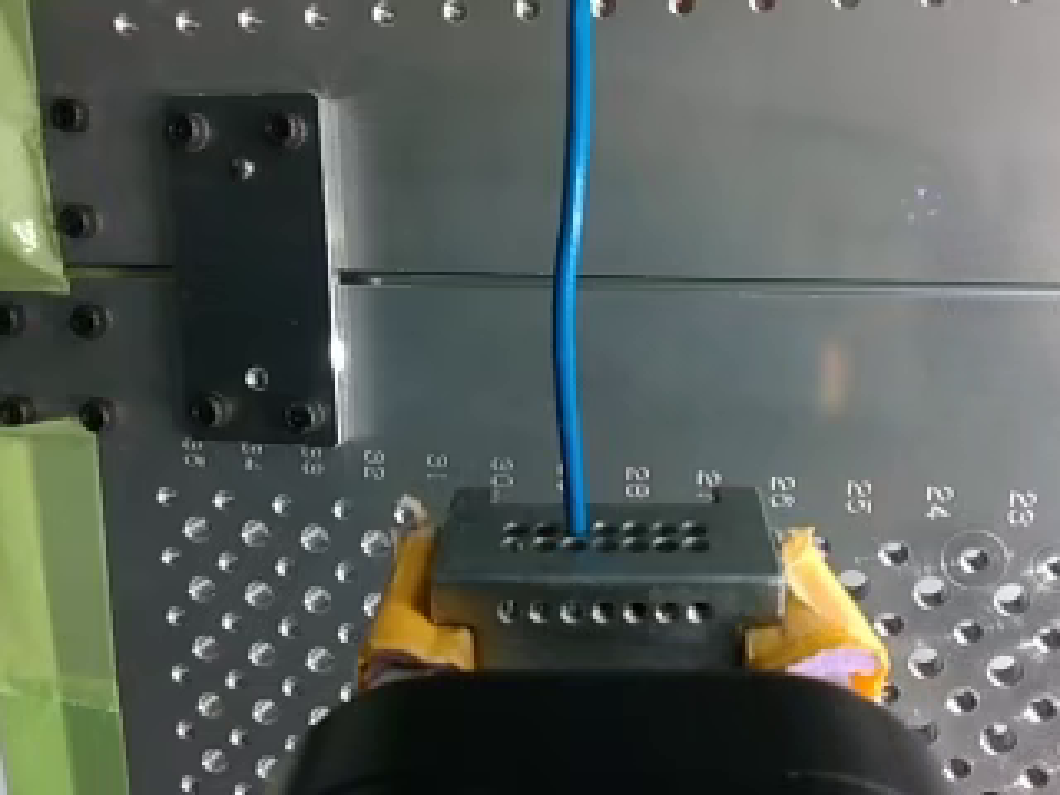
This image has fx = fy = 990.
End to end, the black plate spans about 0.098 m.
